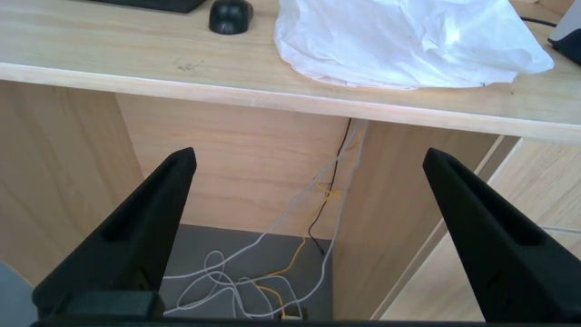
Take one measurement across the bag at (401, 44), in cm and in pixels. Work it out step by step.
Actual size ~ 23.6 cm
Opposite edges: (276, 44), (538, 44)
Size in pixels = 538 - 276 = 262 px
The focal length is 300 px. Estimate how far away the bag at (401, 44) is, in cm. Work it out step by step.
Depth = focal length * actual size / size in pixels = 300 * 23.6 / 262 = 27.0 cm
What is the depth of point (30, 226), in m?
0.643
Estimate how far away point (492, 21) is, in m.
0.210
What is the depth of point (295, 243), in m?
1.205
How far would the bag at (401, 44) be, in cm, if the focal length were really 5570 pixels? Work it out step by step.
Depth = focal length * actual size / size in pixels = 5570 * 23.6 / 262 = 501.7 cm
